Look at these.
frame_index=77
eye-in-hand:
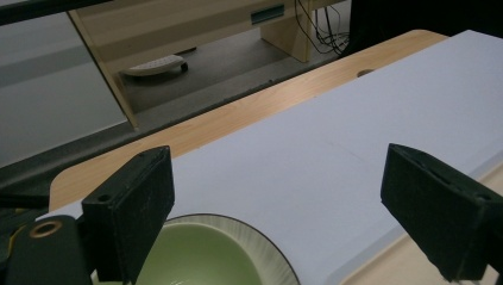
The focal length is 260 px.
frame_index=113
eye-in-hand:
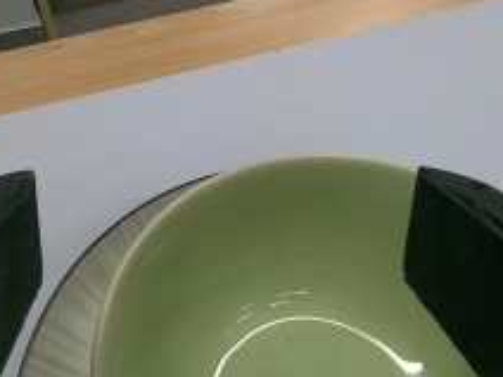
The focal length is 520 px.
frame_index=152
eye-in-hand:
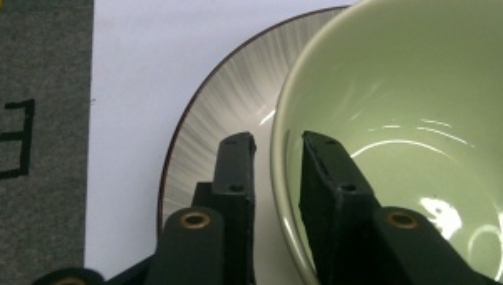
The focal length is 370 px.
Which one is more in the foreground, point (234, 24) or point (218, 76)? Point (218, 76).
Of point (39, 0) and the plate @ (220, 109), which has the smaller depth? The plate @ (220, 109).
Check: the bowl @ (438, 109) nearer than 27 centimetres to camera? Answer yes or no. Yes.
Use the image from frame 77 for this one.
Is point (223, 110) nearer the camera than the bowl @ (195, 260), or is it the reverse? The bowl @ (195, 260).
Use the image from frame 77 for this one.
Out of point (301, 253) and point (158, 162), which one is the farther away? Point (301, 253).
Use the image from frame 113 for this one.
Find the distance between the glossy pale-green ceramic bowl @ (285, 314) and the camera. 18.8 centimetres.
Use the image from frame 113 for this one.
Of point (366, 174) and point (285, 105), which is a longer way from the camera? Point (285, 105).
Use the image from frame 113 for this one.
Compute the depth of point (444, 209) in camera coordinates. 9.7 centimetres.
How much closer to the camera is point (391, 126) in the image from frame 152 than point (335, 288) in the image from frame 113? 4.0 centimetres.
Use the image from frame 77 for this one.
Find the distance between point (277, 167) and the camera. 31.4 centimetres.
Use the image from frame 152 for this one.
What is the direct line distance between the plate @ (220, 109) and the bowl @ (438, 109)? 8.1 centimetres.
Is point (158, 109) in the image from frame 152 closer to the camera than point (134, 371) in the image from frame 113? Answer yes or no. No.
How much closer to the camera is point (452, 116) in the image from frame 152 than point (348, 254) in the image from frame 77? 10.0 centimetres.
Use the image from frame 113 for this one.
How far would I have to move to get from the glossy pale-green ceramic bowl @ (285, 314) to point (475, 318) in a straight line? 10.2 centimetres.
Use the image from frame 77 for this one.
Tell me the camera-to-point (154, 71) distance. 163.6 centimetres.
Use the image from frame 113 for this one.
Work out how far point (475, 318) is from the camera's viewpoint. 9.2 centimetres.
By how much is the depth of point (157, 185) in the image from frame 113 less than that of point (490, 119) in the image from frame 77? 9.2 centimetres.
